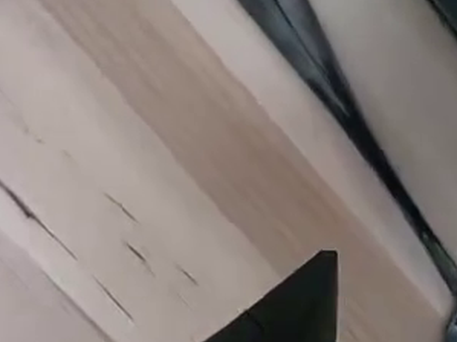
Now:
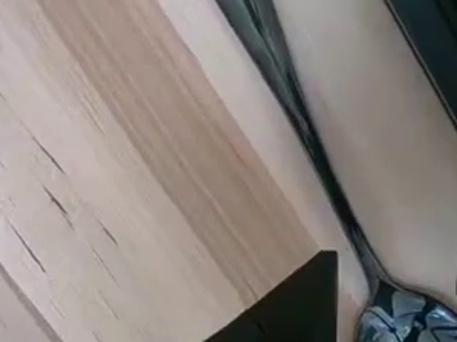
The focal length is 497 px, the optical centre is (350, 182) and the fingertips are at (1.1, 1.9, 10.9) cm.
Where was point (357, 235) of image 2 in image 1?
[436, 249]
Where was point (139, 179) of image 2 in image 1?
[209, 218]
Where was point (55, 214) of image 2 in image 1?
[134, 262]
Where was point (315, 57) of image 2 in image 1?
[360, 57]
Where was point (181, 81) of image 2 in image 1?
[234, 112]
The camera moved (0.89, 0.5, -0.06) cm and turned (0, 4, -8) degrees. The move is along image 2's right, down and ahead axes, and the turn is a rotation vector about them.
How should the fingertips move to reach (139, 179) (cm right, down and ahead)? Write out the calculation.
Match in image 1: (209, 218)
Lens distortion: small
With the camera's turn undone = (209, 218) rotated by (0, -4, 8) degrees = (167, 196)
Shift in x = 167 - 139 = 28 px
Pixels from centre = 167 - 350 = -183 px
Depth = (focal length × move right - pixels from centre × move ahead) / shift = (497 × 0.89 - (-183) × (-0.06)) / 28 = (442.33 - 10.98) / 28 = 431.35 / 28 = 15.4 cm
Right of the camera = (x - centre x) × depth / focal length = (139 - 350) × 15.4 / 497 = -6.5 cm
Down from the camera = (y - centre y) × depth / focal length = (179 - 182) × 15.4 / 497 = -0.1 cm
From the fingertips = (right, down, depth) - fingertips = (-6.5, -0.1, 15.4) - (1.1, 1.9, 10.9) = (-7.6, -2.0, 4.5) cm
Between the fingers? no
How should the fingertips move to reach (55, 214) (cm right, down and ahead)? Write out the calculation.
Match in image 1: (134, 262)
Lens distortion: small
With the camera's turn undone = (134, 262) rotated by (0, -4, 8) degrees = (82, 230)
Shift in x = 82 - 55 = 27 px
Pixels from centre = 82 - 350 = -268 px
Depth = (focal length × move right - pixels from centre × move ahead) / shift = (497 × 0.89 - (-268) × (-0.06)) / 27 = (442.33 - 16.08) / 27 = 426.25 / 27 = 15.8 cm
Right of the camera = (x - centre x) × depth / focal length = (55 - 350) × 15.8 / 497 = -9.4 cm
Down from the camera = (y - centre y) × depth / focal length = (214 - 182) × 15.8 / 497 = 1.0 cm
From the fingertips = (right, down, depth) - fingertips = (-9.4, 1.0, 15.8) - (1.1, 1.9, 10.9) = (-10.5, -0.9, 4.9) cm
Between the fingers? no
